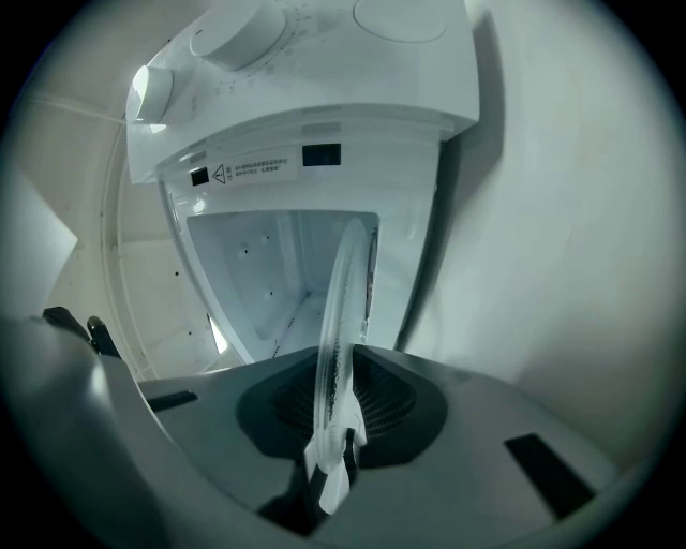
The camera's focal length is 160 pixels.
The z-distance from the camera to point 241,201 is 10 cm.
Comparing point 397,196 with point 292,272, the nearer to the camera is point 397,196.
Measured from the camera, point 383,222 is 9 cm away.
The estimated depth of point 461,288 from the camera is 8 cm.
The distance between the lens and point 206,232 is 14 cm.
